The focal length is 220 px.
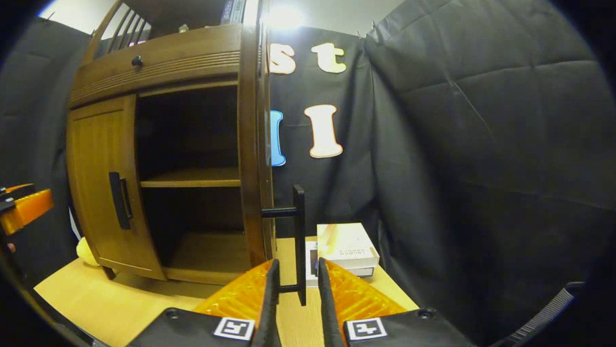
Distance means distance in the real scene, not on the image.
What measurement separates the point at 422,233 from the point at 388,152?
0.47 m

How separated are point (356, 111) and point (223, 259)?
106.8 centimetres

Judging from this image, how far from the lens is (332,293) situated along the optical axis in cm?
9.6

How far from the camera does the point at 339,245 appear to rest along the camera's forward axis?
655 mm

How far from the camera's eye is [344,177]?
3.957ft

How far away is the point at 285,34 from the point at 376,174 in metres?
1.12

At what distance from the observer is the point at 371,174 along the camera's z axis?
115.8 cm

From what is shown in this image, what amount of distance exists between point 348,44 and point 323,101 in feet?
1.76

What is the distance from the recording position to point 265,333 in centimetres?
6.2

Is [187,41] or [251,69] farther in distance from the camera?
[187,41]

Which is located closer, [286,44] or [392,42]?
[392,42]

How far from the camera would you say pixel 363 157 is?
46.26 inches

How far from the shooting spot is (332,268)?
0.411 feet

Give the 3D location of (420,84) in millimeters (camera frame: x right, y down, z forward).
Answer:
(450, -398, 714)

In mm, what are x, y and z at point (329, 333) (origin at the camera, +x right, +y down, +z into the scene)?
(9, 72, 63)

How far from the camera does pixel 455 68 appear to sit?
508 mm

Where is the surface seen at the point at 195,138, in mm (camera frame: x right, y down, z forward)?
(-384, -135, 665)

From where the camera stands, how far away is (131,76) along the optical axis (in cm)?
30.9

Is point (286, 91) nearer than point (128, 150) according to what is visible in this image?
No

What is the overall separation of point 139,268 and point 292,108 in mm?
1077

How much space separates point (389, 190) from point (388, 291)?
61.4cm

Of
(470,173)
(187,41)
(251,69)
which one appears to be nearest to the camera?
(251,69)

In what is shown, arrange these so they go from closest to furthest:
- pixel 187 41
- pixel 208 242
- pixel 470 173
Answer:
pixel 187 41 → pixel 470 173 → pixel 208 242
